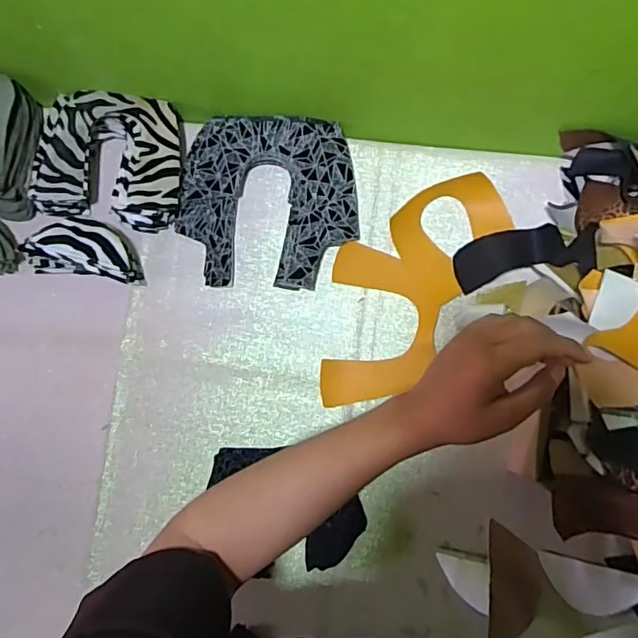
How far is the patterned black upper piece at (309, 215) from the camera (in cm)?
61.4
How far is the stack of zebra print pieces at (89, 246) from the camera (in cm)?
61.1
